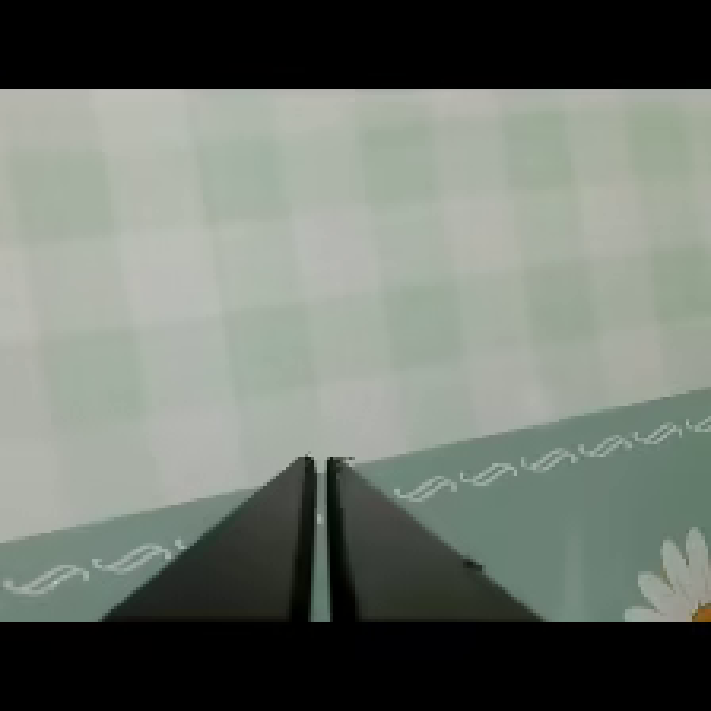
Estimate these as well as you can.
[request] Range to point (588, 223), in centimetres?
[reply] 40.8 centimetres.
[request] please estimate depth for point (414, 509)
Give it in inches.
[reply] 14.6 inches.
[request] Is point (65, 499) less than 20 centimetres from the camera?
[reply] No.
